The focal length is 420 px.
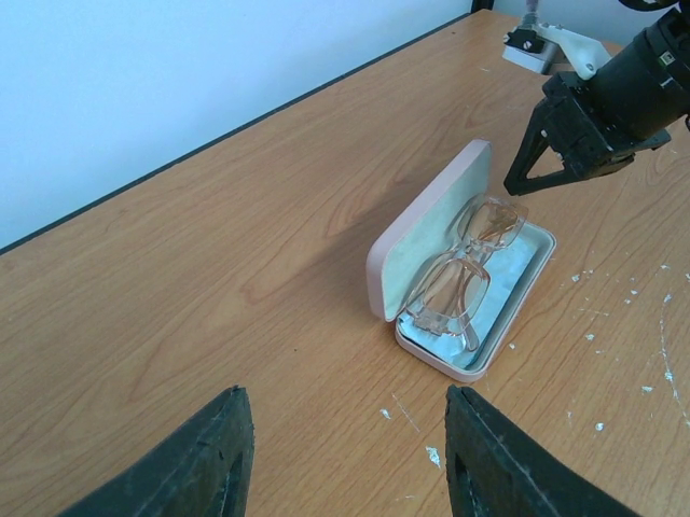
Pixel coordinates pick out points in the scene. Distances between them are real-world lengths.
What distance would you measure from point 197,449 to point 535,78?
2.122 ft

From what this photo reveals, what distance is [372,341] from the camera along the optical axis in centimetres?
31.0

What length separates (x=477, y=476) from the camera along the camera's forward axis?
7.7 centimetres

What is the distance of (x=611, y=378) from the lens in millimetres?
288

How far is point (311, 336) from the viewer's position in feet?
1.030

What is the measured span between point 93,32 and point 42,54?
0.152ft

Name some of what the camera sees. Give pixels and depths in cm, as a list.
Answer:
- light blue cloth (516, 278): 33.3 cm
- sunglasses (466, 270): 31.7 cm
- case (423, 231): 28.5 cm

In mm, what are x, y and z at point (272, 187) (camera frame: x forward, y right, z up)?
(430, -70, 73)

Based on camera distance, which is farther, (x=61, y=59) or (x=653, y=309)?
(x=61, y=59)

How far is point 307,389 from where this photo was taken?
28.7cm

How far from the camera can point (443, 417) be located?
10.74 inches

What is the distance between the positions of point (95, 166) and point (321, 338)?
0.310 meters

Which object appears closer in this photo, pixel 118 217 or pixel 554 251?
pixel 554 251

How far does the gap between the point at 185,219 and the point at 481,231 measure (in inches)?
10.58

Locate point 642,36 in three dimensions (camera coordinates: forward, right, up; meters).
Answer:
(0.250, 0.180, 0.134)

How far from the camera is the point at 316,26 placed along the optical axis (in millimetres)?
544

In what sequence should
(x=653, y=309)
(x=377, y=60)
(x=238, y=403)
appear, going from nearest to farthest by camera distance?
(x=238, y=403) < (x=653, y=309) < (x=377, y=60)

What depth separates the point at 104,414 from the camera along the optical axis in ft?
0.911
